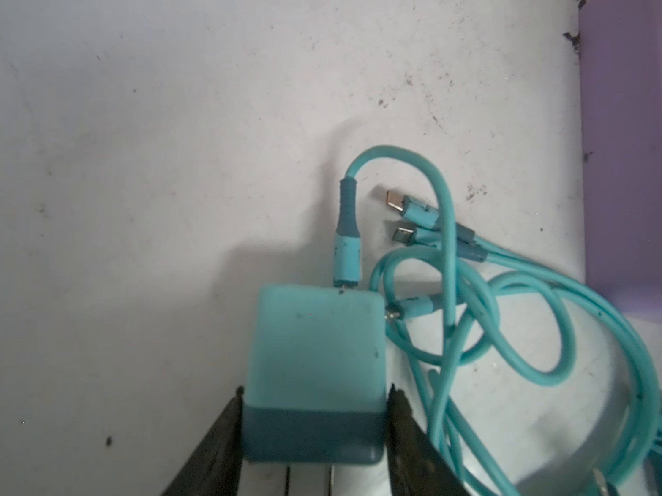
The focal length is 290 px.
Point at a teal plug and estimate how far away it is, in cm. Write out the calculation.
Location: (314, 342)
Opposite edges: (247, 373), (386, 377)
Span in pixels = √((386 − 247)² + (377 − 373)²) = 139 px
Real span ≈ 3.9 cm
Distance from the camera = focal length × real span / span in pixels = 290 × 3.9 / 139 = 8.1 cm
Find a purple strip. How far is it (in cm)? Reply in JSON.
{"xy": [646, 175], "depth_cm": 11.2}
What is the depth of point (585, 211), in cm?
13.2
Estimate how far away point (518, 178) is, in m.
0.131
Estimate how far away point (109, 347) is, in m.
0.097
